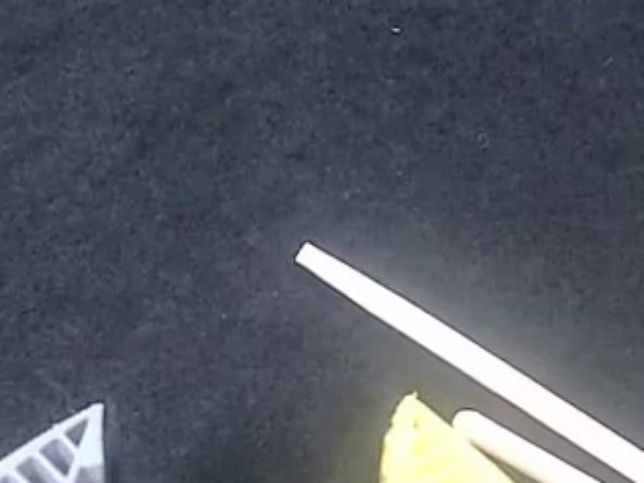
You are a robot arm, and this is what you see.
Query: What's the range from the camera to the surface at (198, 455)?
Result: Around 6.5 inches
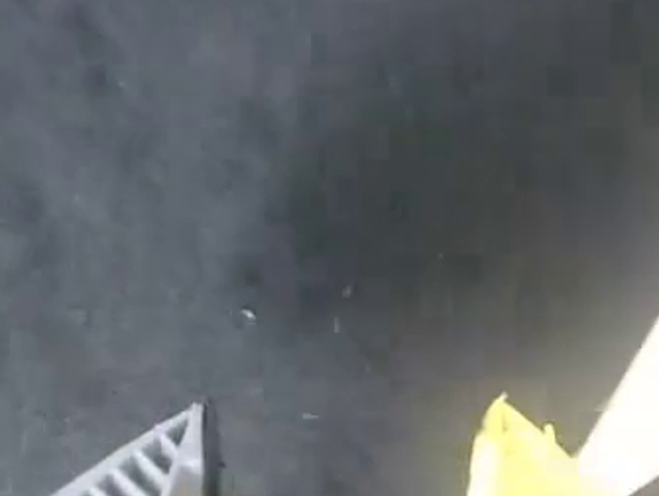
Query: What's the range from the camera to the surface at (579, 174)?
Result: Around 5.5 inches
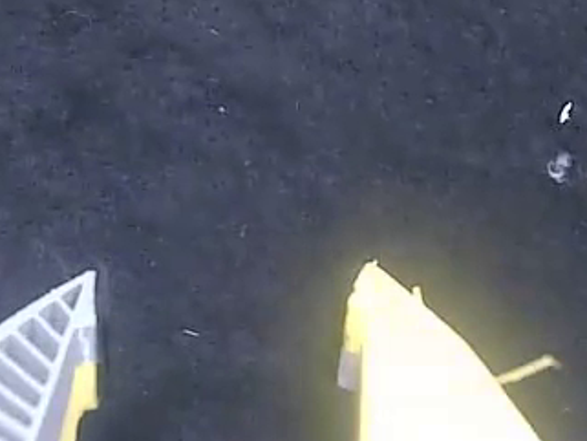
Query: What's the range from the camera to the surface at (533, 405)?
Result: Around 8.4 inches
